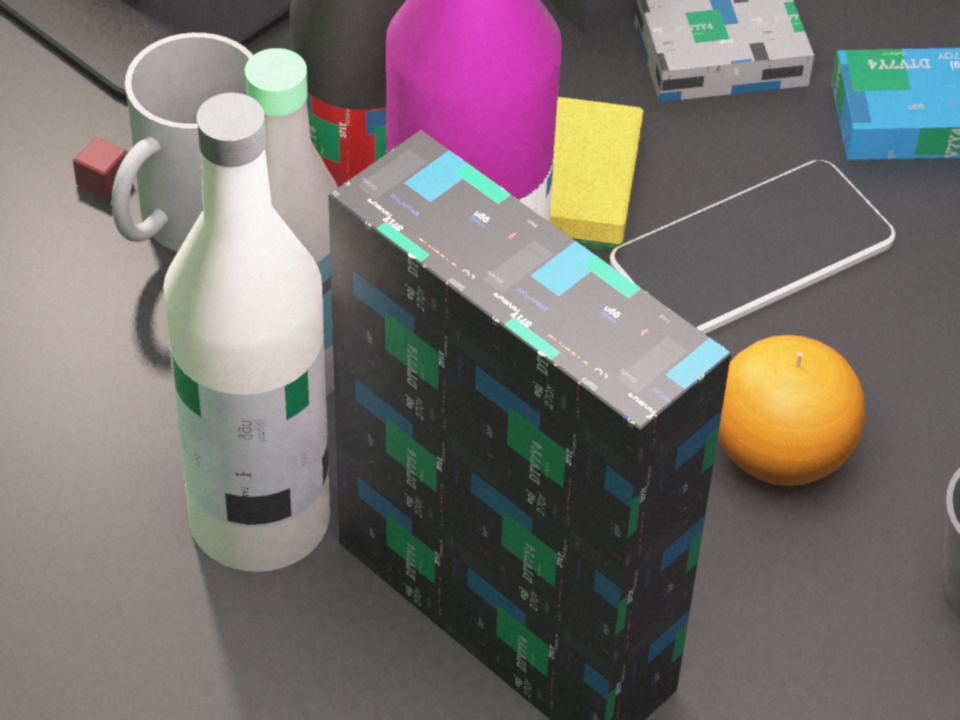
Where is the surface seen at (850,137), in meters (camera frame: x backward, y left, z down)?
(-1.511, -0.225, -0.135)

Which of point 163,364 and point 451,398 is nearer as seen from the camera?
point 451,398

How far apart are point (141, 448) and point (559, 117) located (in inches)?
13.12

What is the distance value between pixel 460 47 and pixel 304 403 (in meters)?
0.191

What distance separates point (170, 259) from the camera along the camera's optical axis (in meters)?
1.458

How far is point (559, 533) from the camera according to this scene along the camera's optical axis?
114.4 centimetres

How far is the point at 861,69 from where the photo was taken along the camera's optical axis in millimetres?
1535

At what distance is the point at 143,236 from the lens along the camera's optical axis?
4.686 ft

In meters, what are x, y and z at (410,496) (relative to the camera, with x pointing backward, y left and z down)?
(-1.235, 0.035, 0.068)

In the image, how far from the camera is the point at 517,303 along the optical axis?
42.61 inches

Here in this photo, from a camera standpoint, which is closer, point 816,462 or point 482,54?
point 482,54

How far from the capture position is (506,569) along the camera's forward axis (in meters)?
1.204

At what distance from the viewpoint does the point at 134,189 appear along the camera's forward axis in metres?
1.493

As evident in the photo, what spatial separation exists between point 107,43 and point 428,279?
53.1 cm

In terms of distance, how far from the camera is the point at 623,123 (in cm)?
150.2

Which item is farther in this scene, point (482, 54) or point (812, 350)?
point (812, 350)

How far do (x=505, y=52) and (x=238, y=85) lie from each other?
0.280 meters

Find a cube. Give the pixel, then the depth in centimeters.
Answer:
(98,166), 147.2 centimeters

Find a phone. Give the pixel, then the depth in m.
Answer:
(756, 246), 1.465 m
